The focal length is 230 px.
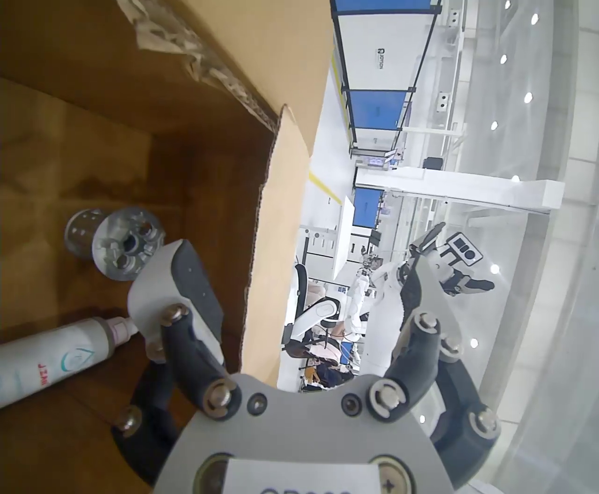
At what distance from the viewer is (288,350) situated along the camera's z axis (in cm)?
274.5

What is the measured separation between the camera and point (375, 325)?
51.1cm

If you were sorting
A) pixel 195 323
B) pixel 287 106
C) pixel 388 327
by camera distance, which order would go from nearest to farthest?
pixel 195 323 → pixel 287 106 → pixel 388 327

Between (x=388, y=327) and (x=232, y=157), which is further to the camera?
(x=388, y=327)

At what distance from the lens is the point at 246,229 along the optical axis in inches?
10.48

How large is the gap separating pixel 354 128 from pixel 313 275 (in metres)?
3.340

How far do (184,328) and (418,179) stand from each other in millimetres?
6007

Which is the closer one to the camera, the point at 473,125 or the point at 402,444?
the point at 402,444

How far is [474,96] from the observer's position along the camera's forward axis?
451.5cm

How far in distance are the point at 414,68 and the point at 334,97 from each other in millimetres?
1116

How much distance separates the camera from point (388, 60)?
109.15 inches

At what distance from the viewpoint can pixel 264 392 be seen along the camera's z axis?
62 mm

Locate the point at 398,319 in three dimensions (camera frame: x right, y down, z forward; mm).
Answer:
(206, 158, 490)

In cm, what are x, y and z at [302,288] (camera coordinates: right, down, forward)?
(-2.0, 37.9, 208.5)

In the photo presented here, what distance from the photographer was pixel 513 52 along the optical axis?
12.610 feet

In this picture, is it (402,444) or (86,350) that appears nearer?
(402,444)

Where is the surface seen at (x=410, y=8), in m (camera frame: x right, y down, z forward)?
(1.053, -2.404, 2.029)

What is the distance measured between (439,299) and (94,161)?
0.264 m

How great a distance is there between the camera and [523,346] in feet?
12.669

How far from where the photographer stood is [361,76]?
3144 millimetres

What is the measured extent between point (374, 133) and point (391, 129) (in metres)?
0.362

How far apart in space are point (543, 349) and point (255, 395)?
6.050 m

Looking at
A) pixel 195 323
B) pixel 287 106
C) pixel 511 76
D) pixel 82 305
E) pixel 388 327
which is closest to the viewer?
pixel 195 323
